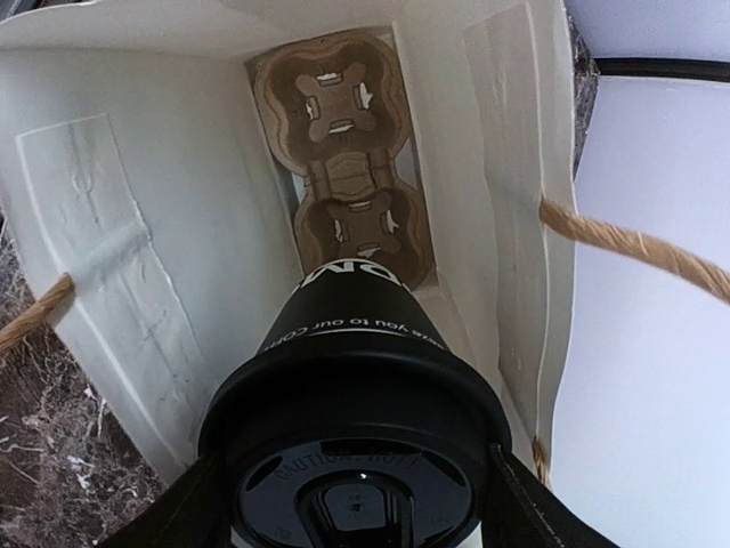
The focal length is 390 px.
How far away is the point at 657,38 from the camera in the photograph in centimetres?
49.8

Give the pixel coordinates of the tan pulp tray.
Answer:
(342, 171)

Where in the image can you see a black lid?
(354, 501)

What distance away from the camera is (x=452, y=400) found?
0.085 metres

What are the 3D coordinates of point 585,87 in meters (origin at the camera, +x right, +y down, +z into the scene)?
(0.435, -0.352, 0.588)

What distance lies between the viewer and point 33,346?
23.1cm

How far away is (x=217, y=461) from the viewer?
8.3cm

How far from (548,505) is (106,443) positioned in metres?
0.360

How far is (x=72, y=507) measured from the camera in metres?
0.270

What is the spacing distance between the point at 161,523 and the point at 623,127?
0.846 meters

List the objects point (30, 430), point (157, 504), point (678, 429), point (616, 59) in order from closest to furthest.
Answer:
point (157, 504), point (30, 430), point (678, 429), point (616, 59)

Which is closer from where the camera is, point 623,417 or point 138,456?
point 138,456

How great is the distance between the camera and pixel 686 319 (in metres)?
0.451

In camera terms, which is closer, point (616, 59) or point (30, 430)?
point (30, 430)

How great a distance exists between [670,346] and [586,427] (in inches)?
7.35

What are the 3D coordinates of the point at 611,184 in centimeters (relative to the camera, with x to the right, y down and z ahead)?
(47.2, -16.5, 59.6)

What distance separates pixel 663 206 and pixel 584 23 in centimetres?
36.6

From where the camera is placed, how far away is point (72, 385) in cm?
25.6

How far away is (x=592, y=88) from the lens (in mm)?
608
